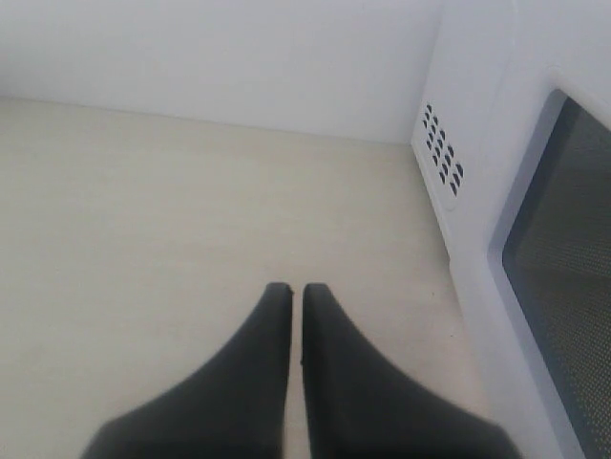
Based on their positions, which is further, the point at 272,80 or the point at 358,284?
the point at 272,80

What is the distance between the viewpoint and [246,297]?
1.294 feet

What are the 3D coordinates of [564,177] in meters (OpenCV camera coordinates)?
(0.154, -0.018, 0.280)

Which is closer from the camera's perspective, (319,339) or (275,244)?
(319,339)

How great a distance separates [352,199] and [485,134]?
0.622 ft

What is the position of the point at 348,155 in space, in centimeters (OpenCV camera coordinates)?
(6.2, -7.2, 64.1)

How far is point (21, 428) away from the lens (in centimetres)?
28.3

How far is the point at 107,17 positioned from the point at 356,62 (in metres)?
0.324

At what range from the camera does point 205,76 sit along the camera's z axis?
25.18 inches

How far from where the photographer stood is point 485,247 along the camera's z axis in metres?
0.369

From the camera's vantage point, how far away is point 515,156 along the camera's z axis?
0.329m

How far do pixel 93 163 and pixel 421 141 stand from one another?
402 mm

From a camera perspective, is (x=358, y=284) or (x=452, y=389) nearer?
(x=452, y=389)

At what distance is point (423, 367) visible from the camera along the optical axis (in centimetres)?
35.1

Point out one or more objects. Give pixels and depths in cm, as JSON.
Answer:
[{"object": "table", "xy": [143, 211], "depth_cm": 48.5}]

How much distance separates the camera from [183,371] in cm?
32.8

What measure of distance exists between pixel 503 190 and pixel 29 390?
348 mm

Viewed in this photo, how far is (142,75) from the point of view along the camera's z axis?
0.647m
